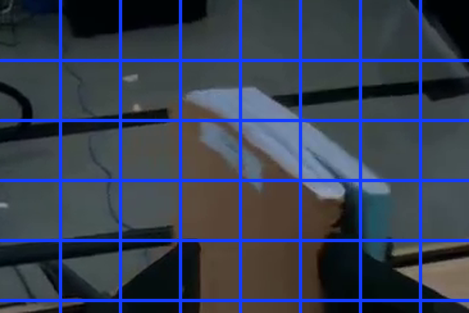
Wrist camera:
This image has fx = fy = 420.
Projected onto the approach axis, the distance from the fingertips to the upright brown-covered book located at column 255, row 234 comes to 15 mm.
